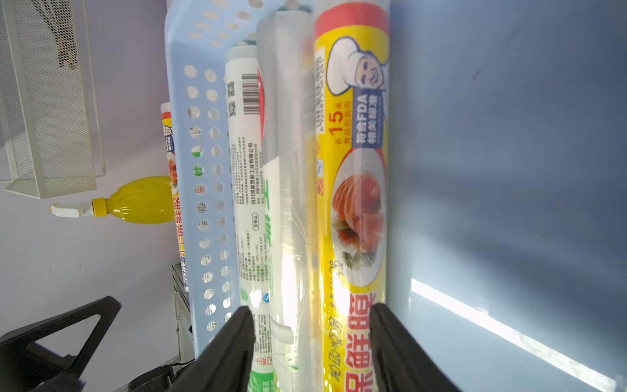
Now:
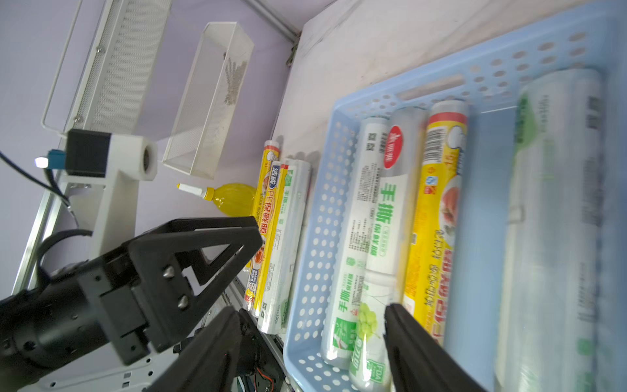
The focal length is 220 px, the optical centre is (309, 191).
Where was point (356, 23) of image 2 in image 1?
out of view
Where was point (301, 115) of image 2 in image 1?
hidden
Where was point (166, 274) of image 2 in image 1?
moved
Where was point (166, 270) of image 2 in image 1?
moved
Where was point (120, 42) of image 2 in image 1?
out of view
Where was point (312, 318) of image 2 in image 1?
hidden
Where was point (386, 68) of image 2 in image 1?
out of view
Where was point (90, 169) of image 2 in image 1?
moved
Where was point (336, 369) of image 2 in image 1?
out of view
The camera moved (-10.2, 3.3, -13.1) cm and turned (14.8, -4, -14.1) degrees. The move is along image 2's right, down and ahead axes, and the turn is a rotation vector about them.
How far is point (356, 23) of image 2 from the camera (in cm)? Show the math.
In image 1: out of view, so can't triangulate
Depth by eye ≈ 46.4 cm
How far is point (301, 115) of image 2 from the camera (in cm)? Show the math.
In image 1: hidden, so can't triangulate
Depth by eye ≈ 54.8 cm
